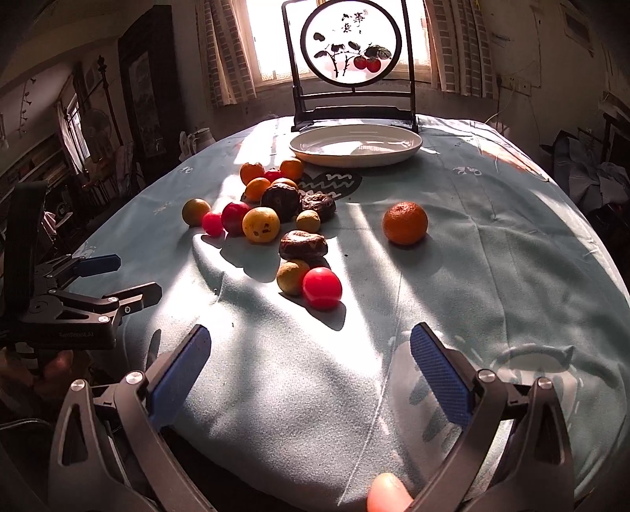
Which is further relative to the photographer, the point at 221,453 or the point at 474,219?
the point at 474,219

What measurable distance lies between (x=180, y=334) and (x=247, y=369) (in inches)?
2.58

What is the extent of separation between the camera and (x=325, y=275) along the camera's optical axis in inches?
6.88

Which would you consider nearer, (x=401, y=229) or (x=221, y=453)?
(x=221, y=453)

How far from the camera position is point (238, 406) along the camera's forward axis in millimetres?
117

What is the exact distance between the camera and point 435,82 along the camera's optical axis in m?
0.821

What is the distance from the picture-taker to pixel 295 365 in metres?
0.134

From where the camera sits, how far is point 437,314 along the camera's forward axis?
0.507ft

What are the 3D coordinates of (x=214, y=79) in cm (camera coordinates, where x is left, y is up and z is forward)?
(55.1, 100.0, 101.6)

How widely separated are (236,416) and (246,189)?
0.286 meters

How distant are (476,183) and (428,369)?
0.314 meters

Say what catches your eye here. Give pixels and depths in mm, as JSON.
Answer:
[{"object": "small tan fruit", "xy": [291, 277], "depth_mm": 188}, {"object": "small red fruit", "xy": [322, 288], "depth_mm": 172}, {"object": "brown wrinkly fruit", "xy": [303, 244], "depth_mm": 201}]

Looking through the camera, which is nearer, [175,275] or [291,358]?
[291,358]

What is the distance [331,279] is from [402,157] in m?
0.277

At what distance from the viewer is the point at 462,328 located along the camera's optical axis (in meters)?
0.142

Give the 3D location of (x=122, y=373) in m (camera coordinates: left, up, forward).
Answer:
(0.158, -0.097, 0.138)

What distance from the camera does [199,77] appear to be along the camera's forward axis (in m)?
1.203

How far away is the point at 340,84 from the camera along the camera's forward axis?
0.584m
